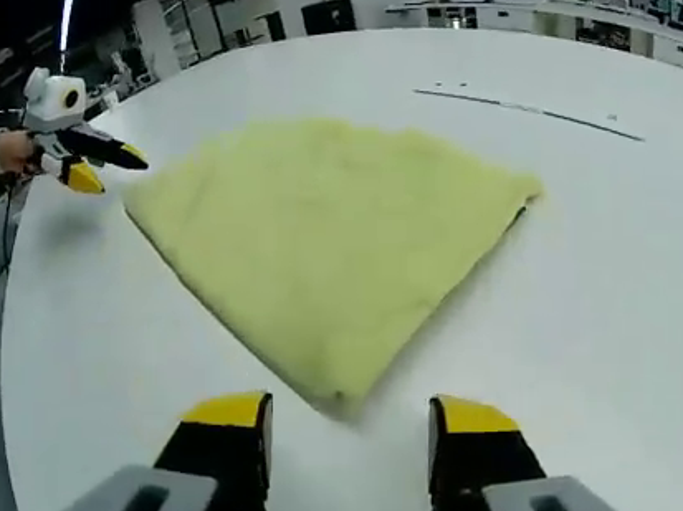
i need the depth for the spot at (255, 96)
It's about 22.4 inches away.
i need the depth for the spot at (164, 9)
It's about 162.1 inches away.
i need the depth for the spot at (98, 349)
It's about 7.3 inches away.
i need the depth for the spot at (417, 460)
It's about 4.5 inches away.
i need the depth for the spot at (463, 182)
It's about 9.1 inches away.
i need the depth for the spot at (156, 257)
It's about 9.8 inches away.
